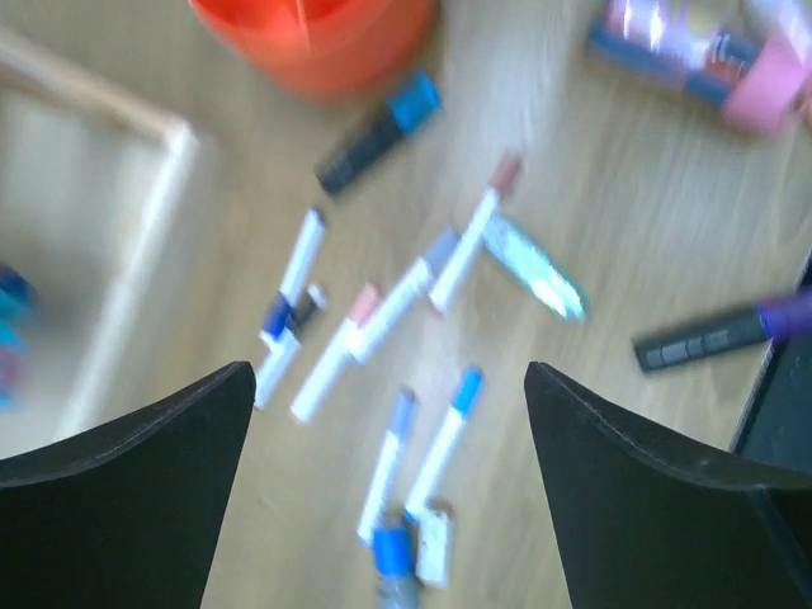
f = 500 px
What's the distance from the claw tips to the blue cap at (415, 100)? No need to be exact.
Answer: 25 centimeters
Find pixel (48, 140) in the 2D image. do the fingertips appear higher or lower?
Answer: lower
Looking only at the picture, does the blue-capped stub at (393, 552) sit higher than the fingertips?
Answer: no
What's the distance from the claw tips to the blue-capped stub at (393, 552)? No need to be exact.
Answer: 26 centimeters
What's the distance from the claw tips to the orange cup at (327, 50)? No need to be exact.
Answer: 22 centimeters
